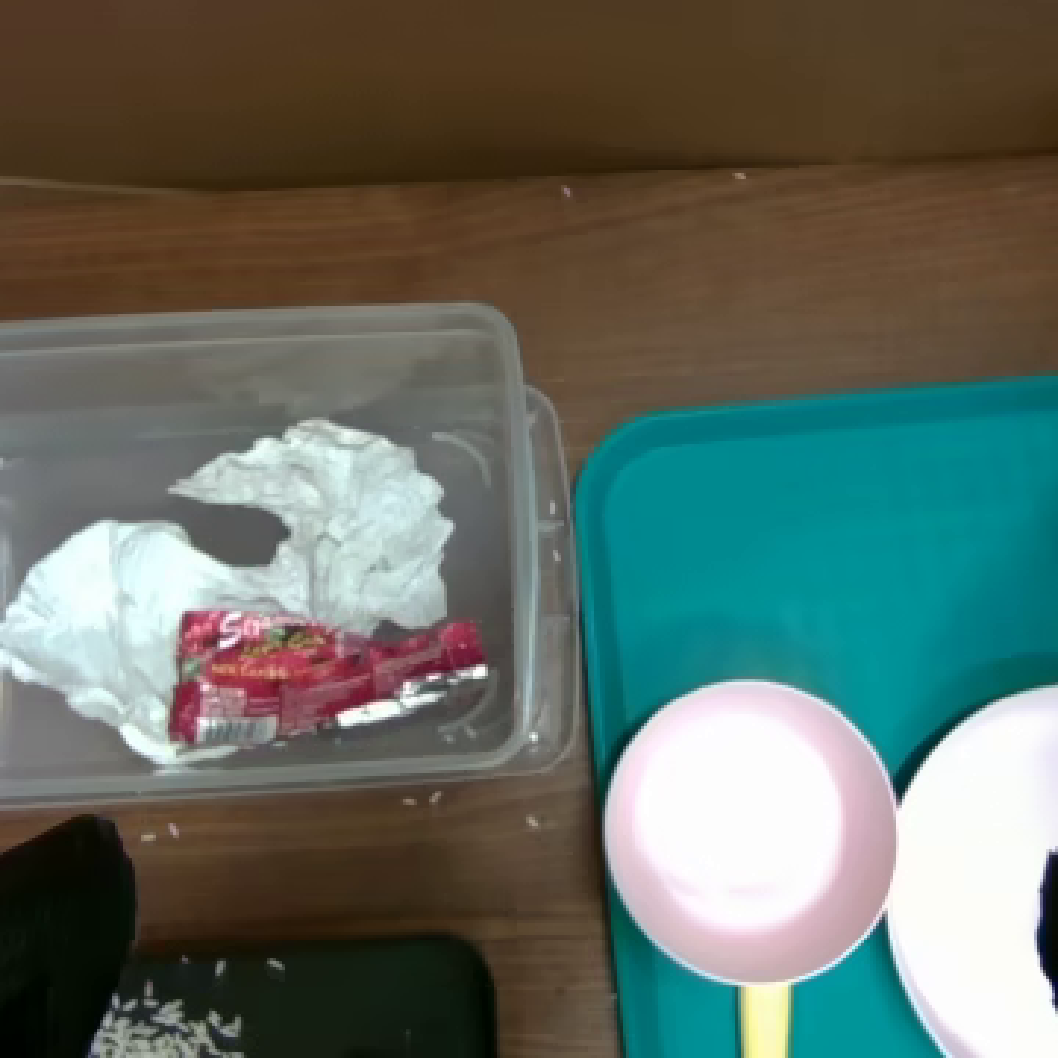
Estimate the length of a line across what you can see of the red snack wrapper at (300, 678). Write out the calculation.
Actual size ≈ 13.1 cm
Edges: (180, 678), (483, 678)
Apparent size = 483 − 180 = 303 px
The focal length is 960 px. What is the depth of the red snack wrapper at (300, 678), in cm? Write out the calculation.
Distance from the camera = focal length × actual size ÷ apparent size = 960 × 13.1 ÷ 303 = 41.5 cm
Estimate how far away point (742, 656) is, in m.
0.45
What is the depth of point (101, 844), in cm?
9.1
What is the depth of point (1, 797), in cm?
43.1
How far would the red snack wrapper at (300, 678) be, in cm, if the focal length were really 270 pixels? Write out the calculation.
Distance from the camera = focal length × actual size ÷ apparent size = 270 × 13.1 ÷ 303 = 11.7 cm
